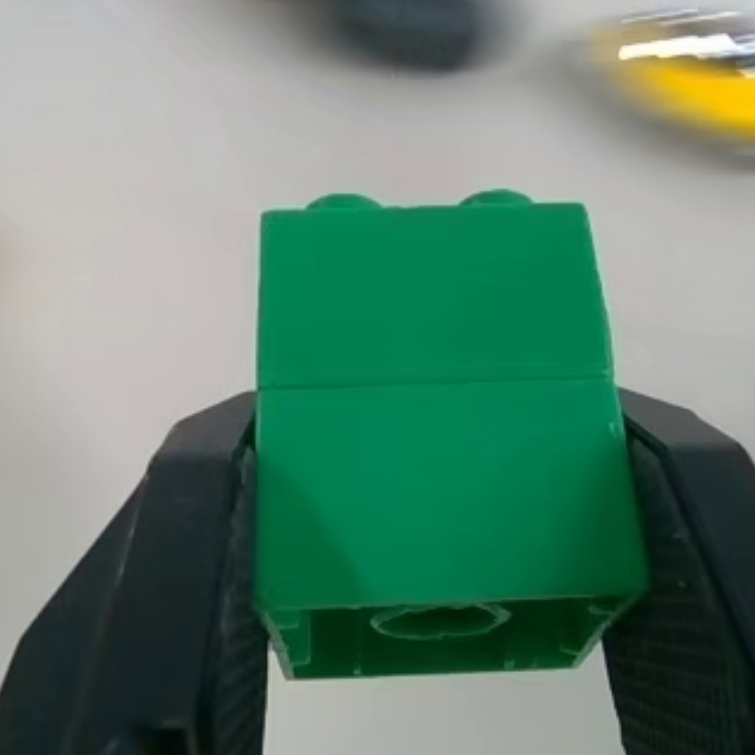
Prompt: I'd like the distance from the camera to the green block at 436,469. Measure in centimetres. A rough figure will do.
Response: About 8cm.

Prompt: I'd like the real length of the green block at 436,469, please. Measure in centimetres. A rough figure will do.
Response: I'd put the green block at 436,469 at 5cm.

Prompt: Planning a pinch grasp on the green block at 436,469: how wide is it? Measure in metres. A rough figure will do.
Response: Just about 0.03m.

